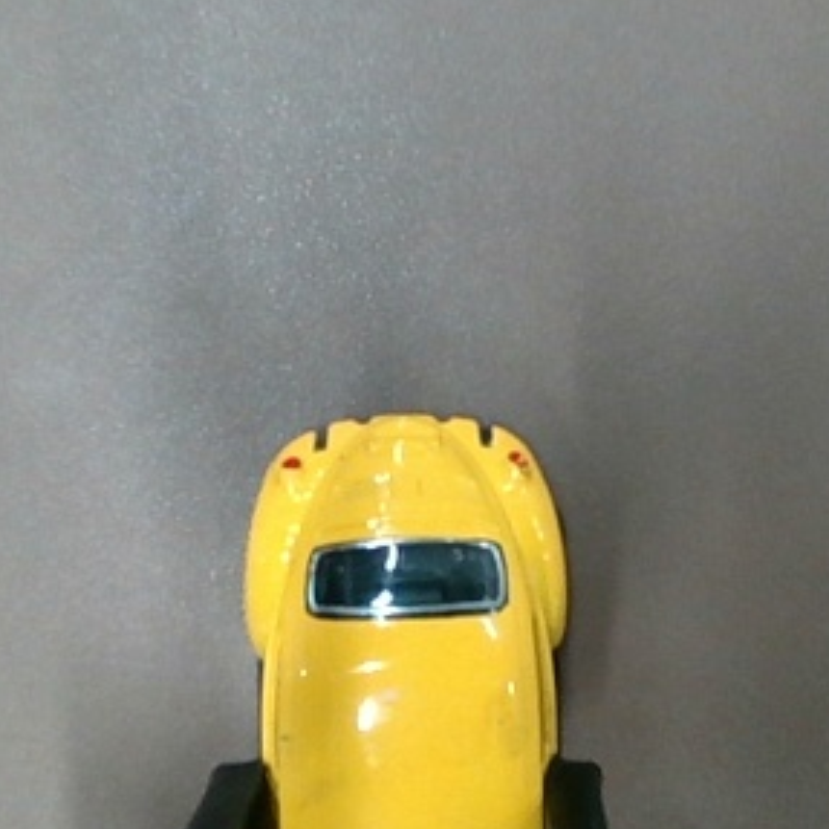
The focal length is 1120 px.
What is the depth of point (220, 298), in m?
0.179
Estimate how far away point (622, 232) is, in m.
0.179
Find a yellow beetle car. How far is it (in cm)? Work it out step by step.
Position in the image: (405, 584)
Endpoints: (264, 756), (550, 756)
Span in pixels = 550 - 264 = 286 px
Physical span: about 3.8 cm
Depth = focal length * physical span / span in pixels = 1120 * 3.8 / 286 = 14.9 cm
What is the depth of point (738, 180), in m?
0.179
